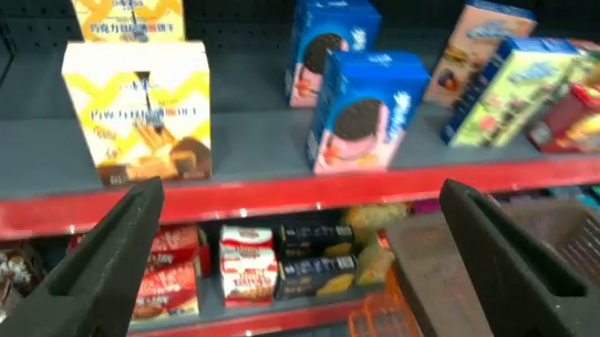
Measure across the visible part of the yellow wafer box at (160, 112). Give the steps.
True size ≈ 11.0 cm
Endpoints: (76, 114), (209, 111)
Size in pixels = √((209 − 76)² + (114 − 111)²) = 133 px
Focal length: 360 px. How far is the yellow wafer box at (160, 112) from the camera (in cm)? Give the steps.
Distance from the camera = focal length × true size / size in pixels = 360 × 11.0 / 133 = 29.8 cm
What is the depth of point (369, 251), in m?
0.73
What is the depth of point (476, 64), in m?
0.49
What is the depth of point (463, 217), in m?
0.11
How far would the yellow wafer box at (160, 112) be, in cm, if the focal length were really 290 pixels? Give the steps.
Distance from the camera = focal length × true size / size in pixels = 290 × 11.0 / 133 = 24.0 cm
